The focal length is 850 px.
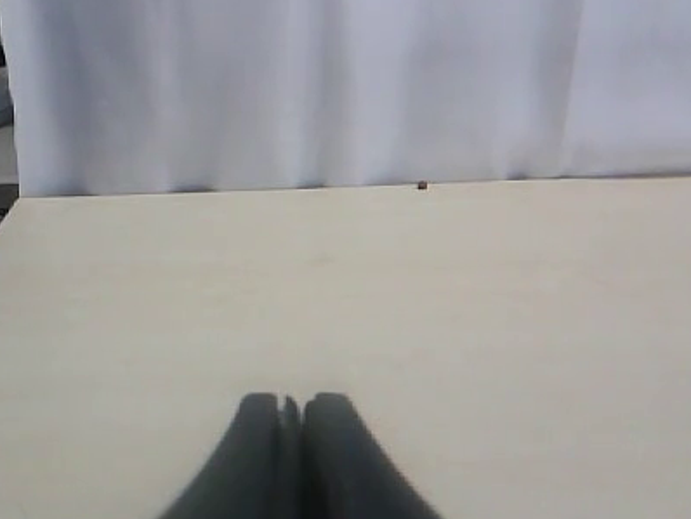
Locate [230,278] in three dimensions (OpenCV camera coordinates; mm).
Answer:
(-77, 13, 564)

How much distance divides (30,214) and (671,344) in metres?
0.470

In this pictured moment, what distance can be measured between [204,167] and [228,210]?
0.151ft

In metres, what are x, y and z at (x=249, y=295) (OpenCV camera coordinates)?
(-0.062, 0.023, 0.543)

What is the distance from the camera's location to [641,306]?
522 mm

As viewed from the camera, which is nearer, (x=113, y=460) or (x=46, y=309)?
(x=113, y=460)

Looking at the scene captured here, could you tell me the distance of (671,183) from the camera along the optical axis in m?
0.676

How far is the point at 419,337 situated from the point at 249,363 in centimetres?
10.0

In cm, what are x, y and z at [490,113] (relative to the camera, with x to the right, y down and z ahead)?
(11.1, -11.2, 66.1)

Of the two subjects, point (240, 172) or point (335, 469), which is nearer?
point (335, 469)

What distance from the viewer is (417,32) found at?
62.8cm

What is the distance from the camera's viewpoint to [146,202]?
26.53 inches

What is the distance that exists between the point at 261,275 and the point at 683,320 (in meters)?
0.259

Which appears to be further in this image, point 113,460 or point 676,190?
point 676,190

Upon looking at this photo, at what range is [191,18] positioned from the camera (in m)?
0.616

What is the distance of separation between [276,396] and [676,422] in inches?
7.82

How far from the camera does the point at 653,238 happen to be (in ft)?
1.958

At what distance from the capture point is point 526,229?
0.613 metres

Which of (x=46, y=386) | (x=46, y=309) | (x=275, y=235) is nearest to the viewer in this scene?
(x=46, y=386)

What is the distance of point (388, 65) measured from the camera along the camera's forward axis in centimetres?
63.9

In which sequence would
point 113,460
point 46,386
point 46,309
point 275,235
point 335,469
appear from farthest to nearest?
point 275,235 > point 46,309 > point 46,386 > point 113,460 > point 335,469

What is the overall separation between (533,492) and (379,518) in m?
0.325

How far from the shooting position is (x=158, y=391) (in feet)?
1.499
